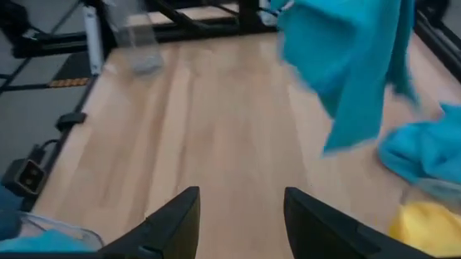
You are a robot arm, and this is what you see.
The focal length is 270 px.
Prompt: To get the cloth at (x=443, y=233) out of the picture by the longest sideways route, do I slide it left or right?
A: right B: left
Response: B: left

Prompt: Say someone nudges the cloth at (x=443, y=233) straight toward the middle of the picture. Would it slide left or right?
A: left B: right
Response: A: left

